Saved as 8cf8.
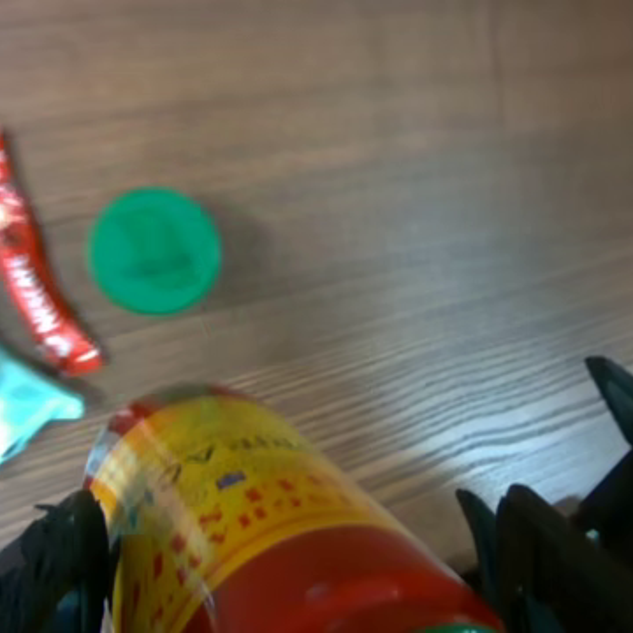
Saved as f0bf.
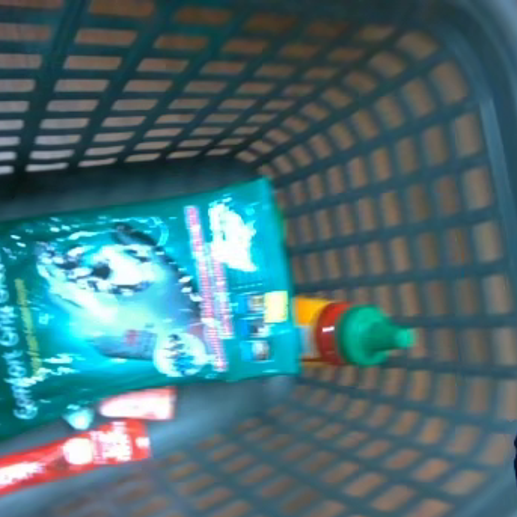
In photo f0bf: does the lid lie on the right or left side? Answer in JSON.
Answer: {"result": "right"}
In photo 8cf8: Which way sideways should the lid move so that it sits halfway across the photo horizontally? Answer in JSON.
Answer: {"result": "right"}
